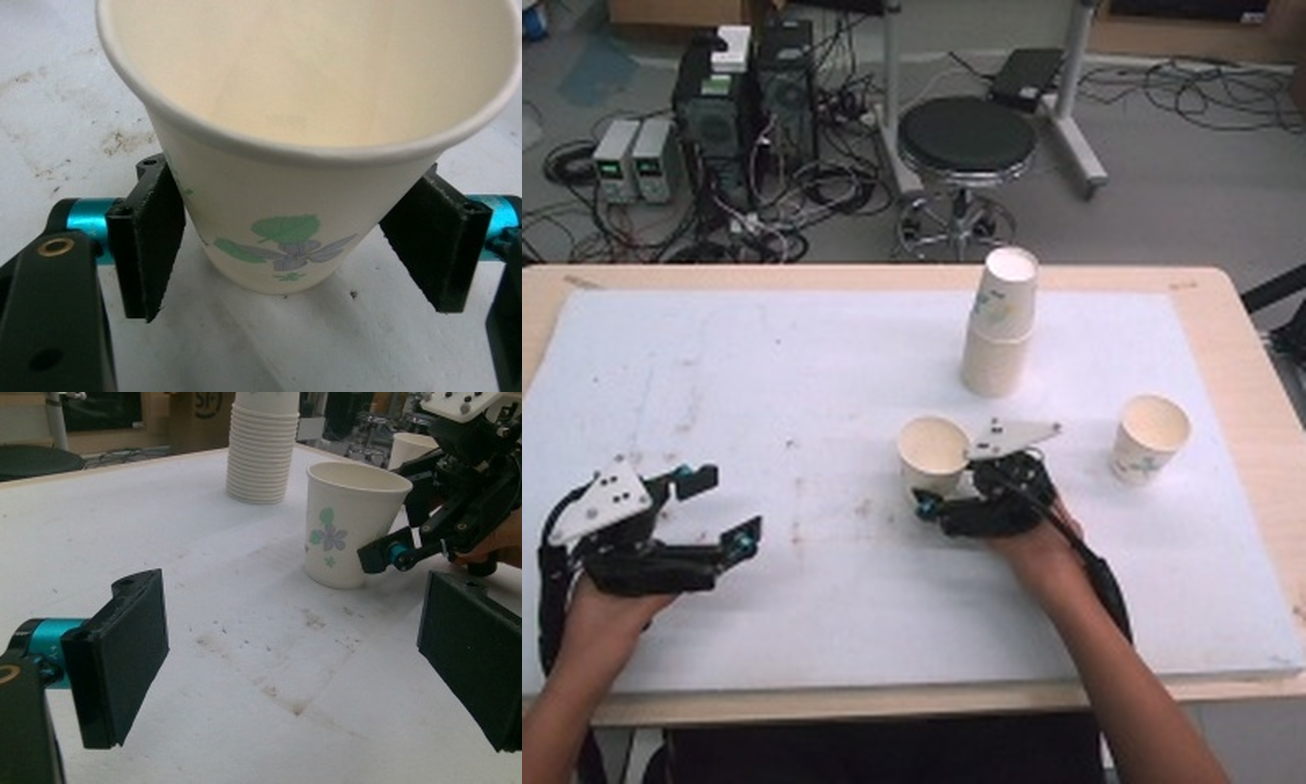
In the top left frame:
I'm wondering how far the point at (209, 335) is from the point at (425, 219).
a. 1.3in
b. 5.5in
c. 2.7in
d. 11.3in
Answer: c. 2.7in
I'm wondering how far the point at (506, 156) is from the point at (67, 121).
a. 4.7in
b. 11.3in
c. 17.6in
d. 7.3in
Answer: d. 7.3in
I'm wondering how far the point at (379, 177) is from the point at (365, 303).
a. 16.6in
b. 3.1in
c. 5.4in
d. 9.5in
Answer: b. 3.1in
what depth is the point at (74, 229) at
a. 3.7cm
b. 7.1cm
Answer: b. 7.1cm
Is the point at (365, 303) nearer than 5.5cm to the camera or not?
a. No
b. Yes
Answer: a. No
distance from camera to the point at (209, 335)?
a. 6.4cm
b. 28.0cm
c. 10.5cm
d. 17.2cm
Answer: c. 10.5cm
